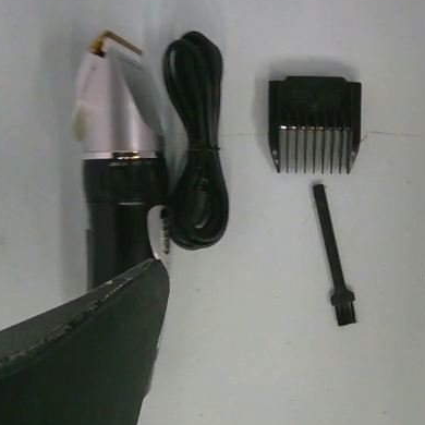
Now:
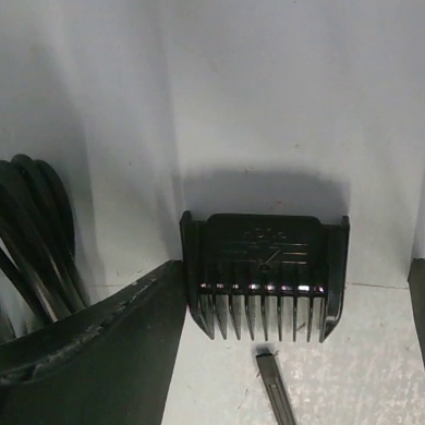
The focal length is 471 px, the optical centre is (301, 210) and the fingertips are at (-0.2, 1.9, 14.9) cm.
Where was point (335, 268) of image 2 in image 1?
[354, 113]
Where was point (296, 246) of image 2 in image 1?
[332, 96]
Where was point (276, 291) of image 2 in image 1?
[320, 127]
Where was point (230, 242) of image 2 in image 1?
[295, 93]
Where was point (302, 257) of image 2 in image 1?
[335, 103]
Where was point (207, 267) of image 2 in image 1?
[281, 111]
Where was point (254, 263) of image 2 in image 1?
[308, 106]
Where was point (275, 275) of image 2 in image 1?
[319, 117]
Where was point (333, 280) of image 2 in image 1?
[354, 121]
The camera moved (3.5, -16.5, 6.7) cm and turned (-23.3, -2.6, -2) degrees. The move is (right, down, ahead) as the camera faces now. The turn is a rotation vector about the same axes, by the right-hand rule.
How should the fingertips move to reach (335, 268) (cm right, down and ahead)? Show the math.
Same point in image 1: (354, 113)
Lens distortion: small
Without the rotation = (354, 113) rotated by (23.3, 2.6, 2) degrees = (396, -118)
Parallax in y = -118 - 268 = -386 px
Pixels from centre = -118 - 210 = -328 px
Depth = (focal length * move down - pixels from centre * move ahead) / parallax = (471 * (-16.5) - (-328) * 6.7) / (-386) = (-7771.5 - (-2197.6)) / (-386) = -5573.9 / (-386) = 14.4 cm
Right of the camera = (x - centre x) * depth / focal length = (335 - 301) * 14.4 / 471 = 1.0 cm
Down from the camera = (y - centre y) * depth / focal length = (268 - 210) * 14.4 / 471 = 1.8 cm
From the fingertips = (right, down, depth) - fingertips = (1.0, 1.8, 14.4) - (-0.2, 1.9, 14.9) = (1.2, -0.1, -0.5) cm
Is that point where the fingertips would close? yes
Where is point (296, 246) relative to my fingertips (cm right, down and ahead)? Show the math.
Same point in image 1: (332, 96)
Lens distortion: small
Without the rotation = (332, 96) rotated by (23.3, 2.6, 2) degrees = (372, -143)
Parallax in y = -143 - 246 = -389 px
Pixels from centre = -143 - 210 = -353 px
Depth = (focal length * move down - pixels from centre * move ahead) / parallax = (471 * (-16.5) - (-353) * 6.7) / (-389) = (-7771.5 - (-2365.1)) / (-389) = -5406.4 / (-389) = 13.9 cm
Right of the camera = (x - centre x) * depth / focal length = (296 - 301) * 13.9 / 471 = -0.1 cm
Down from the camera = (y - centre y) * depth / focal length = (246 - 210) * 13.9 / 471 = 1.1 cm
From the fingertips = (right, down, depth) - fingertips = (-0.1, 1.1, 13.9) - (-0.2, 1.9, 14.9) = (0.1, -0.8, -1.0) cm
Is that point where the fingertips would close? maybe
